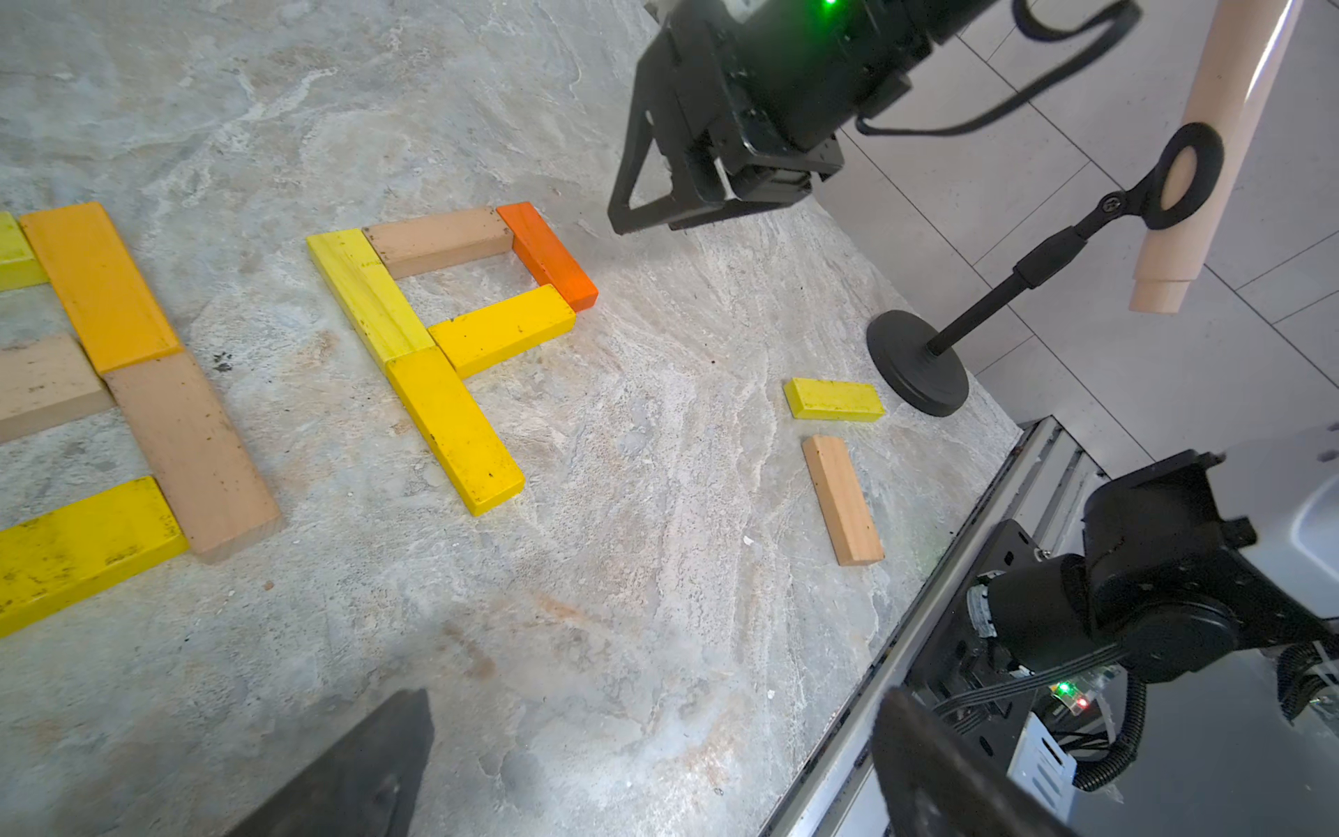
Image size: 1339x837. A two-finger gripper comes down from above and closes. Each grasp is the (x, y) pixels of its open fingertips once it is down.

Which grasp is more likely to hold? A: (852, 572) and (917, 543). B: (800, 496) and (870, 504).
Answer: B

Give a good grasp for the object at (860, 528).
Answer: [[796, 504], [875, 502]]

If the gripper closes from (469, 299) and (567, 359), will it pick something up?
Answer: Yes

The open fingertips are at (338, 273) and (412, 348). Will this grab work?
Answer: No

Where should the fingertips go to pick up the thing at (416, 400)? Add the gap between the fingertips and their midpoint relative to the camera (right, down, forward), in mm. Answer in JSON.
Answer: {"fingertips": [[444, 297], [518, 391]], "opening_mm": 75, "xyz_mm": [-103, -54, 285]}

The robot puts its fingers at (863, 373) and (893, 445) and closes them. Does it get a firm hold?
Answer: No

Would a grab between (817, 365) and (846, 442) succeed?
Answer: Yes

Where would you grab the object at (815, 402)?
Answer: [[821, 376], [843, 430]]

